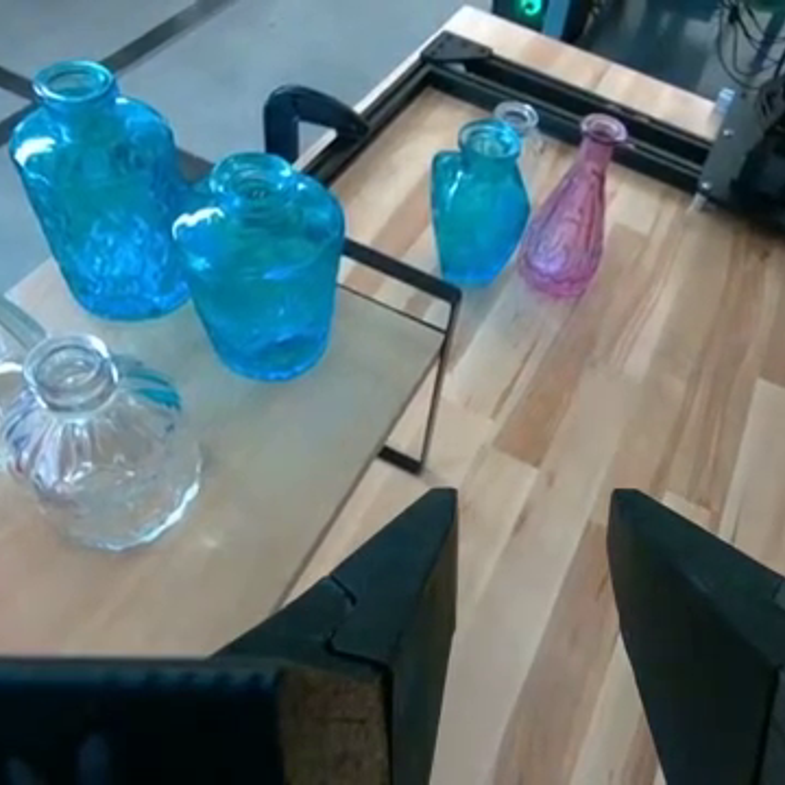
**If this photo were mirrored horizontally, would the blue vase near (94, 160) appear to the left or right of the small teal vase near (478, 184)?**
Right

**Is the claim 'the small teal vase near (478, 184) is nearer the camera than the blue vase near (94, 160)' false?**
Yes

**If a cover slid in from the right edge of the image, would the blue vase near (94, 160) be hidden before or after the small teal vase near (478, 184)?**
After

